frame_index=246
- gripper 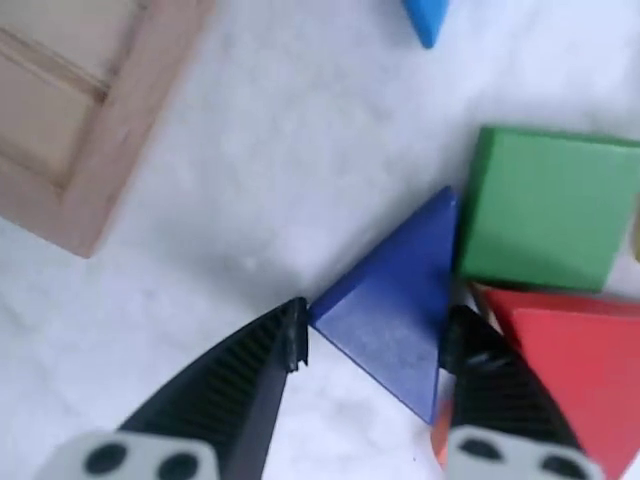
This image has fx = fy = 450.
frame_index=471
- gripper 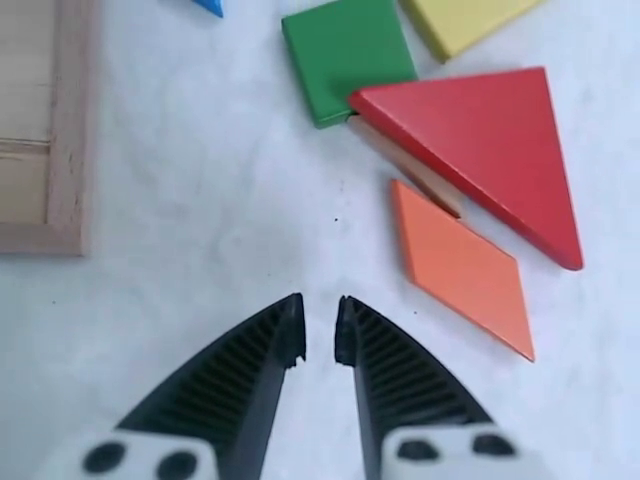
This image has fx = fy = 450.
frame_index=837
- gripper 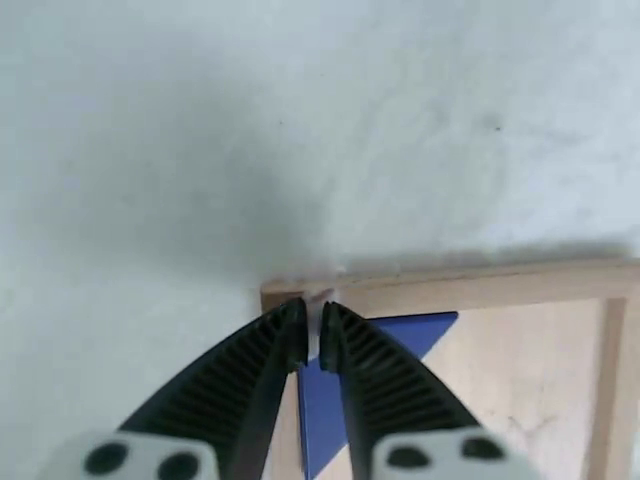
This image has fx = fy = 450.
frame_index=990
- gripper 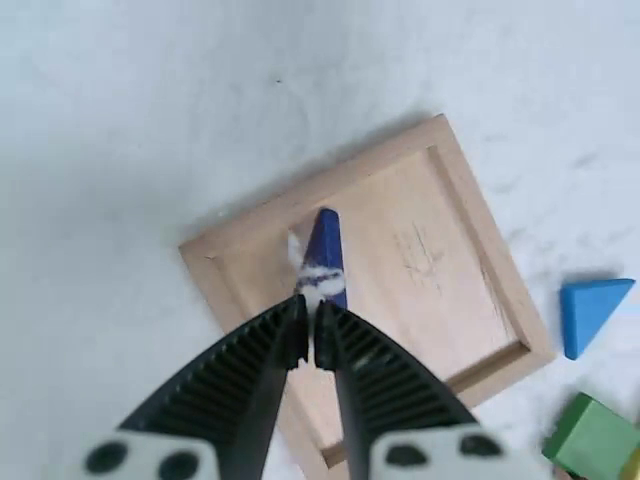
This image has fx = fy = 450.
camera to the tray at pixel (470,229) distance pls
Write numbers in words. twenty centimetres
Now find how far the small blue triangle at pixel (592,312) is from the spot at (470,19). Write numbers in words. fourteen centimetres
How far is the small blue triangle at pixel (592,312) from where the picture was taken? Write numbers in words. twenty centimetres
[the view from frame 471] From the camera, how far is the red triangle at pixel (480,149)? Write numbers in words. fourteen centimetres
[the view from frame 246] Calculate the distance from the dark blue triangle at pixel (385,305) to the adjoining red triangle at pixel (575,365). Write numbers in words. four centimetres
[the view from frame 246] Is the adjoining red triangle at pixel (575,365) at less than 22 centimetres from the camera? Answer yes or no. yes
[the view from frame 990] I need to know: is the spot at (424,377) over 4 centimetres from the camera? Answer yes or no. yes
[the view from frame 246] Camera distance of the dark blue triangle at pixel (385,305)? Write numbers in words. eleven centimetres
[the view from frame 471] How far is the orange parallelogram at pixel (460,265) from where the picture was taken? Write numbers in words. fourteen centimetres
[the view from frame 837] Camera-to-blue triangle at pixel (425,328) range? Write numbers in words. thirteen centimetres
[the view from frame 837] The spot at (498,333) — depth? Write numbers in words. fourteen centimetres
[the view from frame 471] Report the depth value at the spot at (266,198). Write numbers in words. fifteen centimetres
